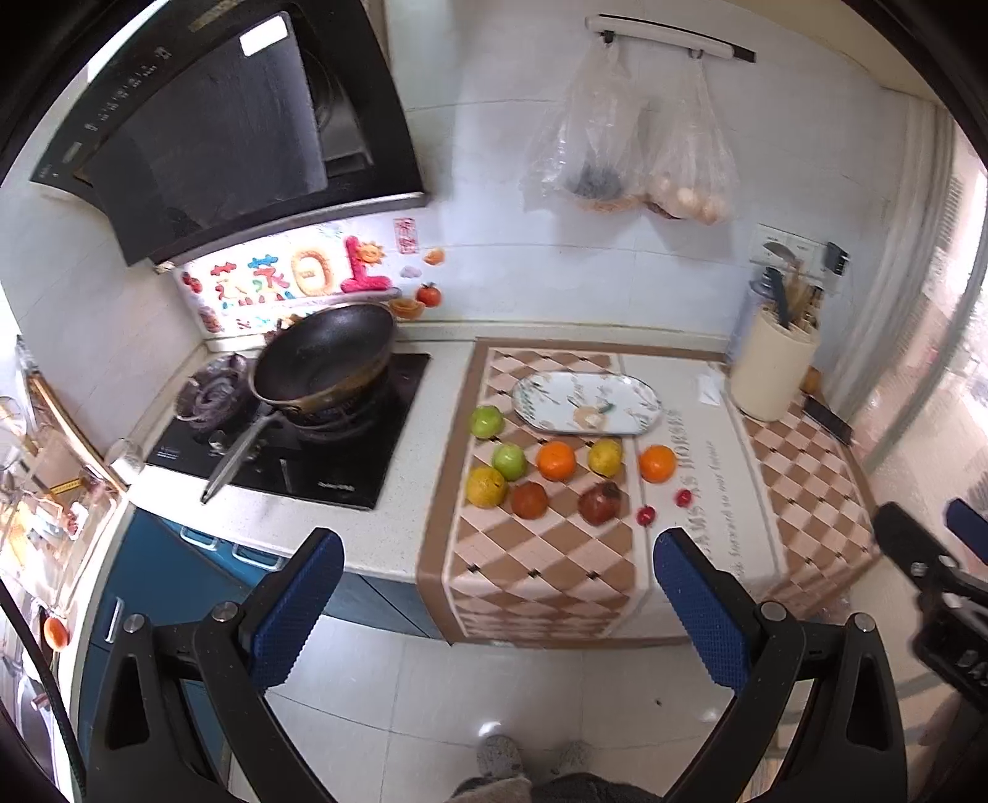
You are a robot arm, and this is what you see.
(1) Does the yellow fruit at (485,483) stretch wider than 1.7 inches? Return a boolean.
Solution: True
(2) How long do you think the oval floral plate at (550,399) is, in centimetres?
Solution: Approximately 28.3 centimetres.
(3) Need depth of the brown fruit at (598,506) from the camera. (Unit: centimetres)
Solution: It's roughly 50.3 centimetres from the lens.
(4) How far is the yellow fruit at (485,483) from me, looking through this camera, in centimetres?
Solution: That's 54.1 centimetres.
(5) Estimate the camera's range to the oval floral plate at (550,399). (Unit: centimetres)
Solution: Somewhere near 71.6 centimetres.
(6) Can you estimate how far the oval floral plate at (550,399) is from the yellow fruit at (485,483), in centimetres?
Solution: Just about 24.8 centimetres.
